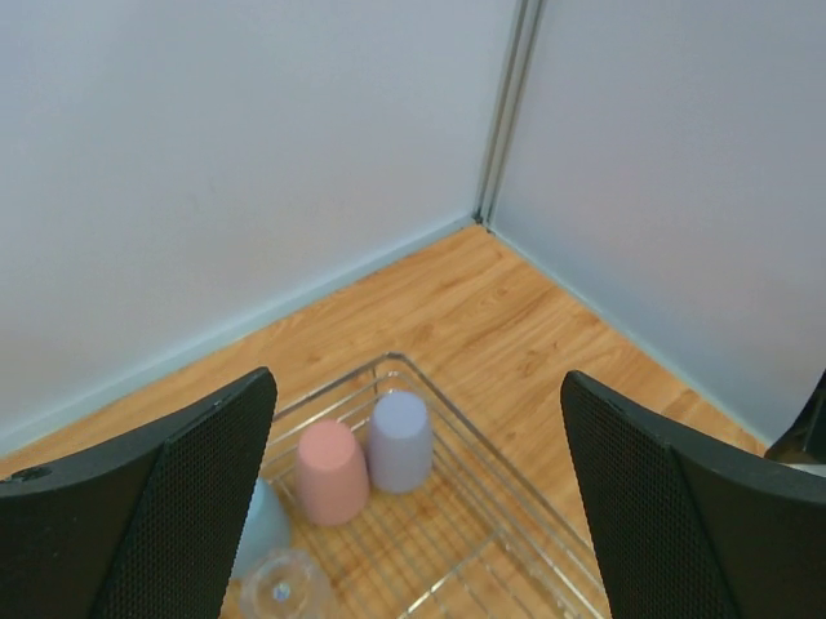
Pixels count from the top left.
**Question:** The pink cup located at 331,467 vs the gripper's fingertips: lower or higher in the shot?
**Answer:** lower

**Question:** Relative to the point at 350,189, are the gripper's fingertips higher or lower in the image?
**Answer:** lower

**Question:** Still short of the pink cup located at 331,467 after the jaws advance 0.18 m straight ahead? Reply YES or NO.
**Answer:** NO

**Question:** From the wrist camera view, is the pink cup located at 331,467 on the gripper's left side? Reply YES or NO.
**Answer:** YES

